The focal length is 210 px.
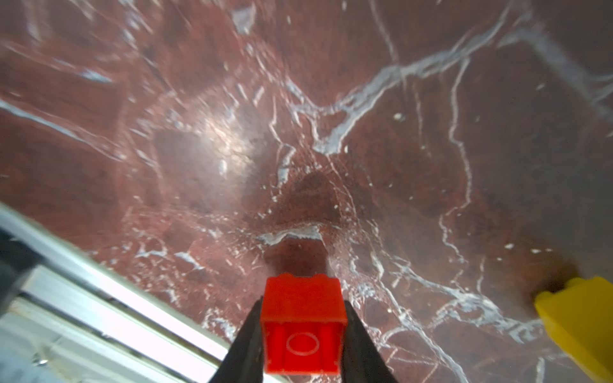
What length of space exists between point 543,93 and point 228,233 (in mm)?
143

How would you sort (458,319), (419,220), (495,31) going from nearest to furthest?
1. (495,31)
2. (419,220)
3. (458,319)

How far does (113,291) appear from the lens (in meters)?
0.120

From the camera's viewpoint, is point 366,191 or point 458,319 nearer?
point 366,191

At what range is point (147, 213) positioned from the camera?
0.102 metres

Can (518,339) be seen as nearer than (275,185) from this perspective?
No

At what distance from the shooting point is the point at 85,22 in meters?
0.074

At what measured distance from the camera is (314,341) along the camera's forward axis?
0.082 metres

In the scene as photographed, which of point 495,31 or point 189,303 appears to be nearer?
point 495,31

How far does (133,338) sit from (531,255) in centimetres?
23.2

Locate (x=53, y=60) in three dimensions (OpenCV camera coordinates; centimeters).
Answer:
(-9.0, -4.3, 7.8)

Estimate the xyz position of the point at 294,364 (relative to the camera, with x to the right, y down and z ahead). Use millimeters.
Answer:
(-3, 64, 84)

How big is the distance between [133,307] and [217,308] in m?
0.048

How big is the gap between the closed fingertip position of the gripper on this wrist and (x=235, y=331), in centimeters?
6.5

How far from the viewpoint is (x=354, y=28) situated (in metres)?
0.075

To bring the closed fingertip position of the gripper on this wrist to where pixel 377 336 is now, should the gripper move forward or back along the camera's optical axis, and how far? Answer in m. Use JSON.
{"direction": "forward", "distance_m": 0.041}

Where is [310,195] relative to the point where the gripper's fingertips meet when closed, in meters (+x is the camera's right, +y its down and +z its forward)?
(0.003, -0.047, 0.004)

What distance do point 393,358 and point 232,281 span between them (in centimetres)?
11.9

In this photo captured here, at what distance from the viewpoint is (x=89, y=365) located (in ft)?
0.454

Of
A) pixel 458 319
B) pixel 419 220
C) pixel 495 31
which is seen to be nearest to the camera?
pixel 495 31

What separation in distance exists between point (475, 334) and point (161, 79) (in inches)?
8.35

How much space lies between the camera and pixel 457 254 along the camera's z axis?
0.368 feet

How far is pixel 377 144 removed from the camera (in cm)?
9.0

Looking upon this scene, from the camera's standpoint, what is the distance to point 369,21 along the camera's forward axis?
7.4 cm

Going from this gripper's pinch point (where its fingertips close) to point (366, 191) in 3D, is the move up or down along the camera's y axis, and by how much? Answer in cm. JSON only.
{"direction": "up", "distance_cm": 4.9}

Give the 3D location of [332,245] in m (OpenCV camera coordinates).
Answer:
(0.016, 0.027, 0.110)

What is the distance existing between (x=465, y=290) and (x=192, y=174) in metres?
0.155
